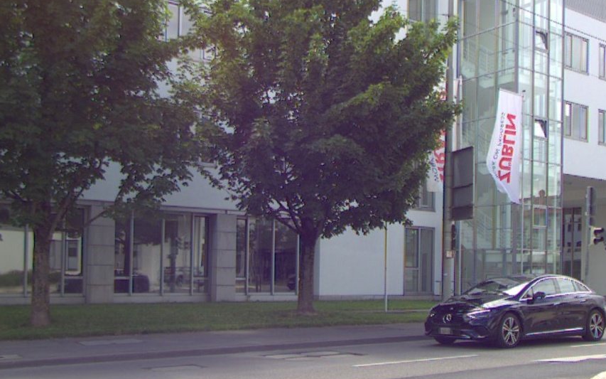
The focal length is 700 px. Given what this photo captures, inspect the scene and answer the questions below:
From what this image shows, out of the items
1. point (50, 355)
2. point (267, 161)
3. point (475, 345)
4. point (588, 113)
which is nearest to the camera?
point (50, 355)

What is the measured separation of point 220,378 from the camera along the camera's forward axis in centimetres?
938

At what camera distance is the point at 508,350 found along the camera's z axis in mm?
13181

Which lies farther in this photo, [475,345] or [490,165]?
[490,165]

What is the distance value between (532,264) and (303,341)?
2031 centimetres

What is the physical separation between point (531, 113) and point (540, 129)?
957mm

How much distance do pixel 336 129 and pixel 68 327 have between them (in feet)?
25.5

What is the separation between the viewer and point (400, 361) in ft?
38.4

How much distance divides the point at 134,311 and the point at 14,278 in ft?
34.5

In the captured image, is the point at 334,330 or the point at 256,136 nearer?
the point at 256,136

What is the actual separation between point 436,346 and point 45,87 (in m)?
9.57

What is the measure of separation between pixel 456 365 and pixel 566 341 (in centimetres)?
490

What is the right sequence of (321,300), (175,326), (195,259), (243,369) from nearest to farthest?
(243,369), (175,326), (321,300), (195,259)

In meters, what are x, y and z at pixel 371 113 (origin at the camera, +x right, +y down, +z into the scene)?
(1.62, -1.71, 16.97)

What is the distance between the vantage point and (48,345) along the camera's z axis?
12.9m

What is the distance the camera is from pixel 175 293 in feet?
82.6

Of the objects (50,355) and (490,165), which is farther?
(490,165)

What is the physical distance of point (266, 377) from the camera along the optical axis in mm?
9473

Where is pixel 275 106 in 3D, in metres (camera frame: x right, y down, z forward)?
(-0.77, -2.17, 19.48)

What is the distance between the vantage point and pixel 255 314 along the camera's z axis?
19193 millimetres

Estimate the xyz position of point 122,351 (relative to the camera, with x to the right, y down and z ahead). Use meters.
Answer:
(-3.22, 2.78, 12.19)

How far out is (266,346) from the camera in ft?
45.9

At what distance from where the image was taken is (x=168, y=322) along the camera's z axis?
16.7m
